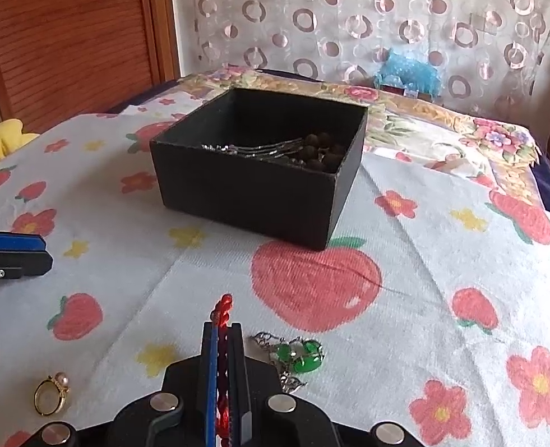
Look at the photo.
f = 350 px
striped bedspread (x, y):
No striped bedspread in view.
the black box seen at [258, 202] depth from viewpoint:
21 cm.
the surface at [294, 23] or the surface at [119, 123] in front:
The surface at [119, 123].
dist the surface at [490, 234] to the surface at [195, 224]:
23 cm.
